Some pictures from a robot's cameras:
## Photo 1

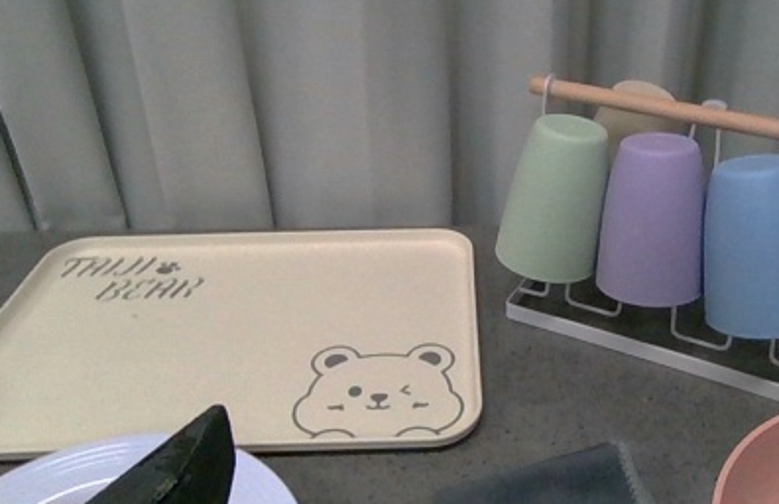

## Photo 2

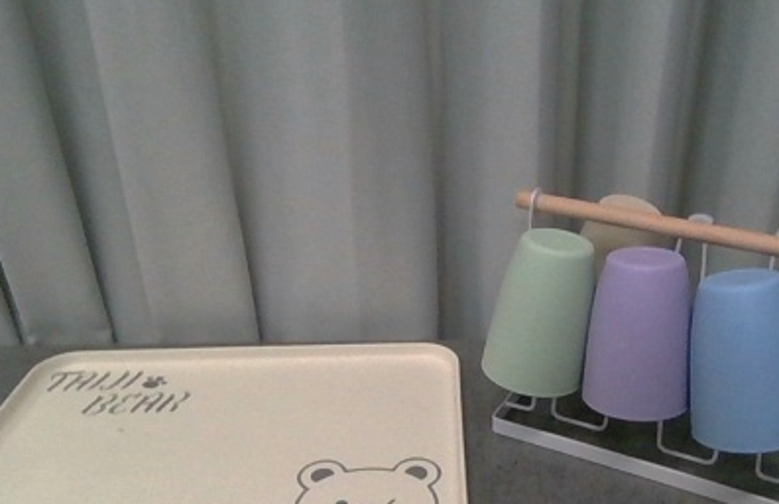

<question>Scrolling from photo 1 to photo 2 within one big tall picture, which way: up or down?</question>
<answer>up</answer>
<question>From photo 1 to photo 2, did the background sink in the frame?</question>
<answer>yes</answer>
